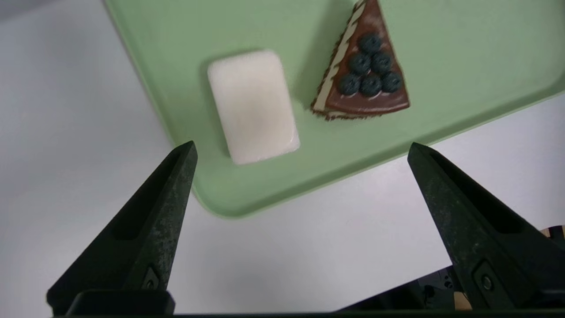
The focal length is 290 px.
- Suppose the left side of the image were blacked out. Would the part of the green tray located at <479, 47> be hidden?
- no
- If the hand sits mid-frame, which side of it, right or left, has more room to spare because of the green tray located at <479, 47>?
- left
